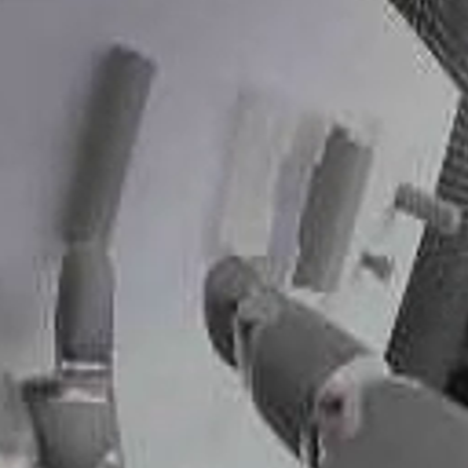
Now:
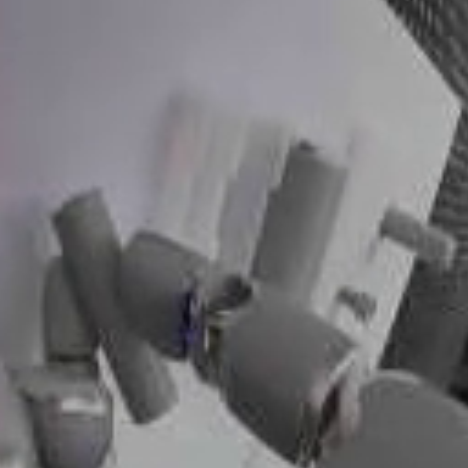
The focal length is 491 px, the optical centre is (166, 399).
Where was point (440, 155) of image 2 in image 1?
[442, 137]
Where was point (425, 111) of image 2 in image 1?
[428, 97]
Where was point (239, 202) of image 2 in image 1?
[285, 176]
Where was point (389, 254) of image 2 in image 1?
[402, 223]
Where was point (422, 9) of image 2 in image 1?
[423, 9]
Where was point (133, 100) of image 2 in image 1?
[210, 93]
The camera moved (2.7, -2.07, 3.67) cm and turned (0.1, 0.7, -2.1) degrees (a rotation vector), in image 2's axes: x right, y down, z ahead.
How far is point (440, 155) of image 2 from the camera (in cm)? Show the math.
Same point in image 1: (442, 137)
Lens distortion: too large to triangulate
Estimated depth: about 30.3 cm
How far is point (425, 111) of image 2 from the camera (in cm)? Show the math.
Same point in image 1: (428, 97)
Lens distortion: too large to triangulate
Estimated depth: about 26.2 cm
